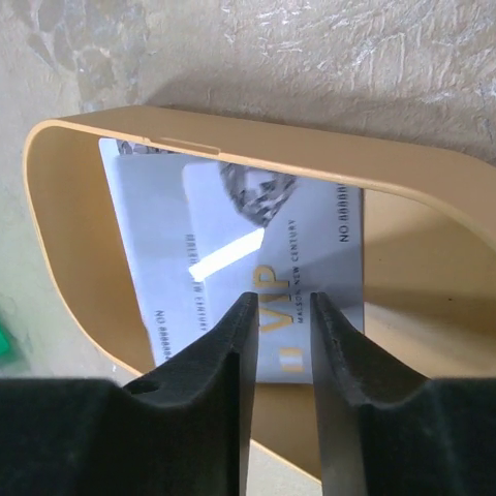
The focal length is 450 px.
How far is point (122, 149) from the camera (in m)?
0.151
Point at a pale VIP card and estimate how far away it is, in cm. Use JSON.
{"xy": [278, 221], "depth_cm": 14.2}
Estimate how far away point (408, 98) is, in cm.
12.2
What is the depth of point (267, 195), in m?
0.140
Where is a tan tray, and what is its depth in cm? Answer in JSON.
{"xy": [467, 264], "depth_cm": 12.5}
